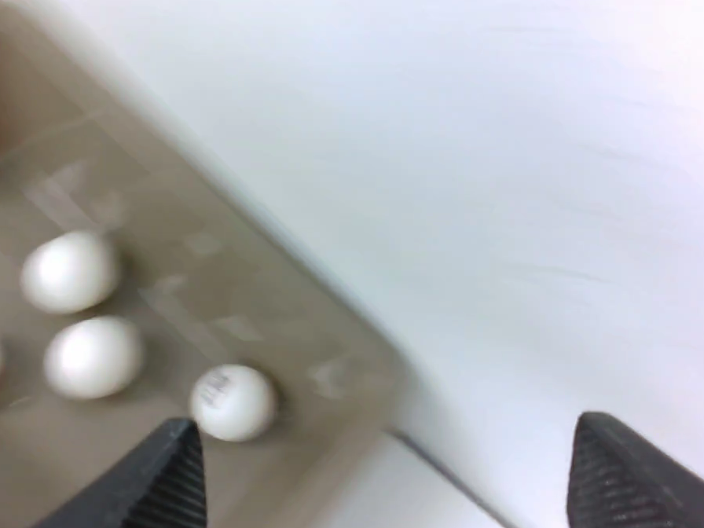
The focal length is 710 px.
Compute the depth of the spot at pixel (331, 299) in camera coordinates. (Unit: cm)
33.7
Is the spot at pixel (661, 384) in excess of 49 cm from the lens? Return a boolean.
false
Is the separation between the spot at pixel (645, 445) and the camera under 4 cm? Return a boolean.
false
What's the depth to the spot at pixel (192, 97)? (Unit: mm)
351
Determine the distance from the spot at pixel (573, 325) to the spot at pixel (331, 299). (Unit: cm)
11.4
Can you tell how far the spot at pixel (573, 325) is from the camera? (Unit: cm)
27.5
